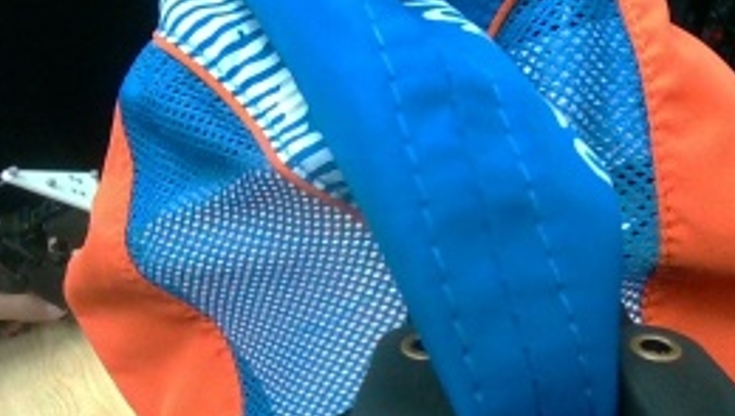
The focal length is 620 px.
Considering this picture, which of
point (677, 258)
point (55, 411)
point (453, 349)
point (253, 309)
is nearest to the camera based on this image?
point (453, 349)

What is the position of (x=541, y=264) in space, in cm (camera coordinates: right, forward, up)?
(1.9, 6.6, -0.6)

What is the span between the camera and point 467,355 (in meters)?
0.064

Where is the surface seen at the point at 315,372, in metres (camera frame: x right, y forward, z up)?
(-0.009, 0.110, -0.029)

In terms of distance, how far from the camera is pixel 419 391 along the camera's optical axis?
6.9 cm

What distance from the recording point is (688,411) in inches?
2.36

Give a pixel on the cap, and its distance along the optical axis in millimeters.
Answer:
[411,168], 67 millimeters

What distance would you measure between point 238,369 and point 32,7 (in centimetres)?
89.4

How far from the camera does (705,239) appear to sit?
95 mm

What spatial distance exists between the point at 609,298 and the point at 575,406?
0.013 m

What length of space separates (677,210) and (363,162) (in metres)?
0.057

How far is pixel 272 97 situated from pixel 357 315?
3.9cm

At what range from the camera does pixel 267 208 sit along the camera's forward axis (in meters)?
0.112

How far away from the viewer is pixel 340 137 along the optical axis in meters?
0.074

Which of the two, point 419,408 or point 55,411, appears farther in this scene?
point 55,411

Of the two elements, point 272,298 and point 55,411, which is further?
point 55,411

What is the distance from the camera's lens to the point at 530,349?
0.211ft

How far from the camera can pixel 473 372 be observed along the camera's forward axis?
0.064 m
